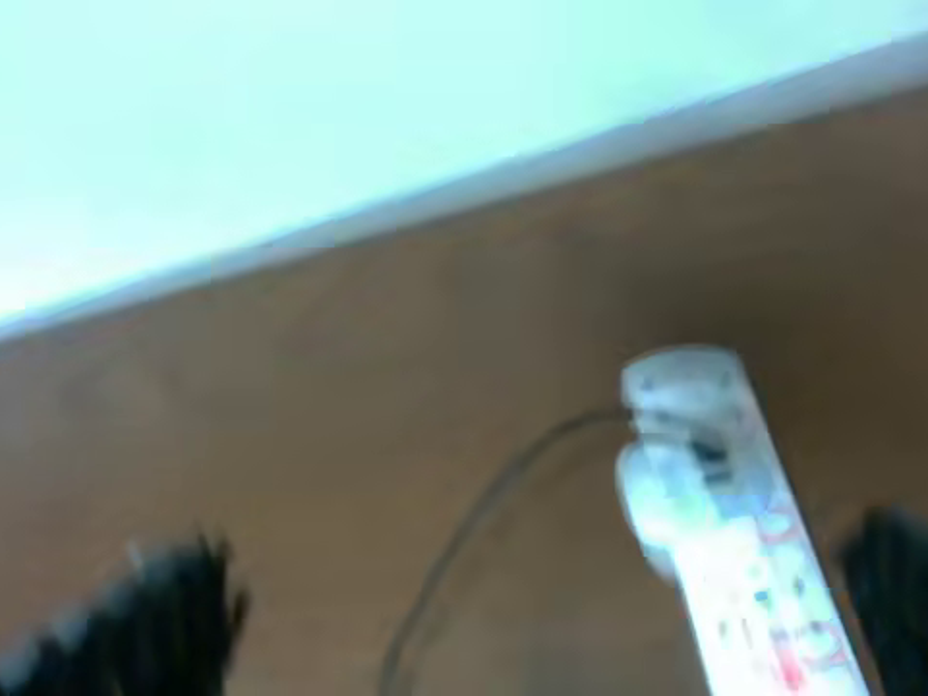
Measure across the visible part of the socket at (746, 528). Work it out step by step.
Physical span ≈ 8.0 cm
Edges: (652, 565), (797, 509)
Apparent span = √((797 − 652)² + (565 − 509)²) = 155 px
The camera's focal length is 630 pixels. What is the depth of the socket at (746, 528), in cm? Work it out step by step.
Depth = focal length × physical span / apparent span = 630 × 8.0 / 155 = 32.5 cm
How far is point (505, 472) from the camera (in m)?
0.383
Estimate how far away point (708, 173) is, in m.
0.445
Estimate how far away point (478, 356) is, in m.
0.426
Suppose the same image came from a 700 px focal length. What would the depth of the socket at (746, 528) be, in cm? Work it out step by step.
Depth = focal length × physical span / apparent span = 700 × 8.0 / 155 = 36.1 cm
